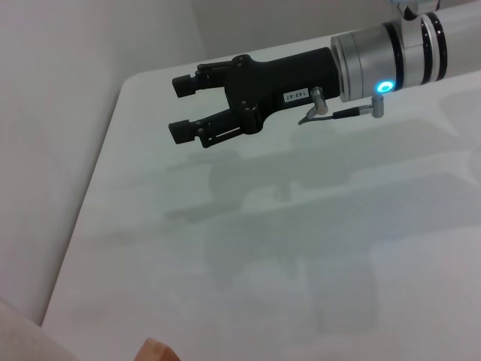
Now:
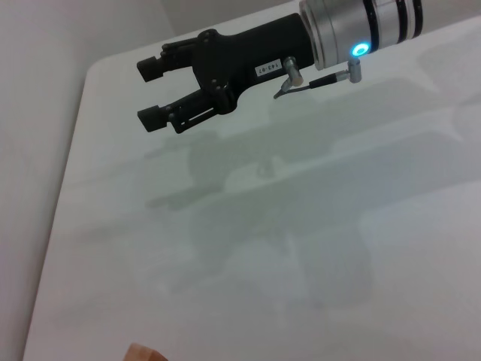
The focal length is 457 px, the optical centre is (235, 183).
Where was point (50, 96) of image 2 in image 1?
[86, 104]
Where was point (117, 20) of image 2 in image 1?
[155, 40]
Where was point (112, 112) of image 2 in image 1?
[141, 124]
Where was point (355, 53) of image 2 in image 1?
[379, 89]
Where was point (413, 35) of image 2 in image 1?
[437, 78]
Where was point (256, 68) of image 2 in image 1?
[284, 95]
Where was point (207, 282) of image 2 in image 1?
[215, 294]
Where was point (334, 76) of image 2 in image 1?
[358, 109]
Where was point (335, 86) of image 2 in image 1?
[357, 119]
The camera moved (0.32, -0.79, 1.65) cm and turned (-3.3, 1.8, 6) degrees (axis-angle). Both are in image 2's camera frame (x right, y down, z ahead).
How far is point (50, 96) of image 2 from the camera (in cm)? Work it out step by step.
Same point in image 1: (86, 104)
Lens distortion: small
Without the rotation = (86, 104) rotated by (3.3, -1.8, -6) degrees = (59, 93)
Disparity in x = 59 - 50 = 9 px, too small to triangulate
Estimated depth ≈ 55.3 cm
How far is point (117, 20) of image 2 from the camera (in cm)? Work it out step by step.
Same point in image 1: (155, 40)
Lens distortion: small
Without the rotation = (155, 40) rotated by (3.3, -1.8, -6) degrees = (122, 20)
Disparity in x = 122 - 117 = 5 px, too small to triangulate
Estimated depth ≈ 80.2 cm
